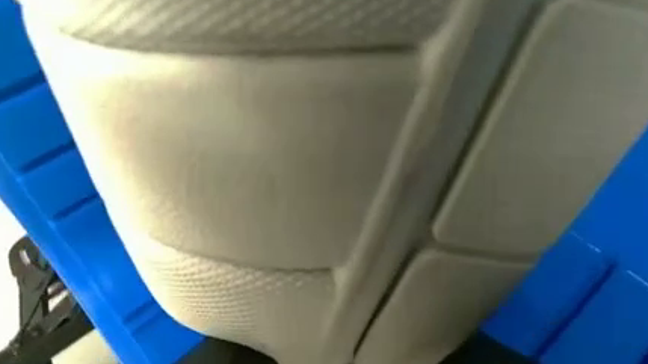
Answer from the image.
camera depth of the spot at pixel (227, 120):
0.054 m
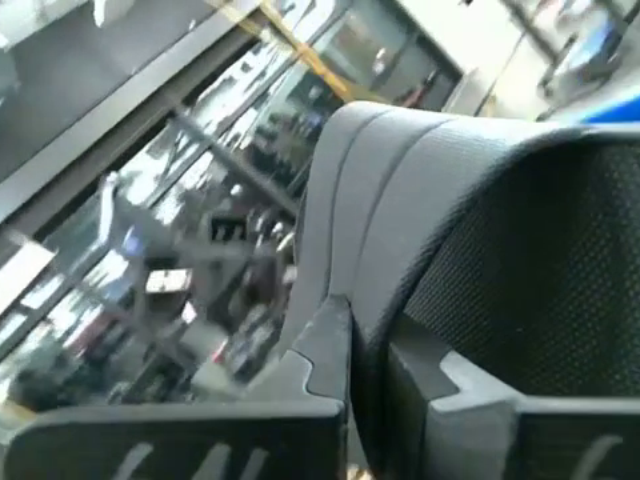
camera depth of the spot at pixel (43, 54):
3.128 m
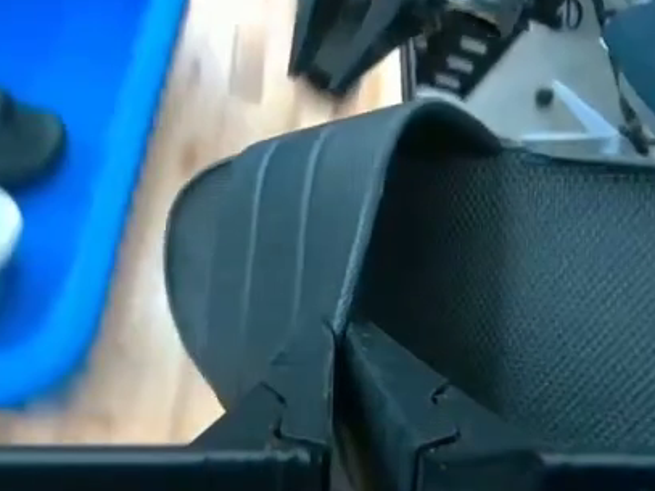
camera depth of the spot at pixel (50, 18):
0.557 m
